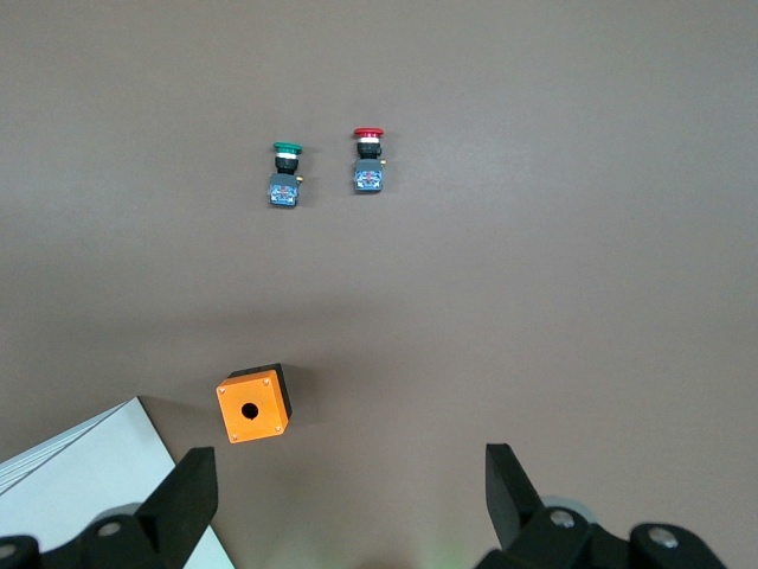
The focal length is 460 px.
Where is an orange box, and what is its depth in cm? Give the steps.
Location: (254, 400)
Edges: (222, 411), (286, 396)
Size in the image = √((286 − 222)² + (411 − 396)²) = 66 px
Physical size ≈ 8.4 cm
Distance = focal length × physical size ÷ size in the image = 460 × 8.4 ÷ 66 = 58.5 cm
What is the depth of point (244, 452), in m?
0.664
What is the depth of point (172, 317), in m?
0.634
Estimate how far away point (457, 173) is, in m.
0.606
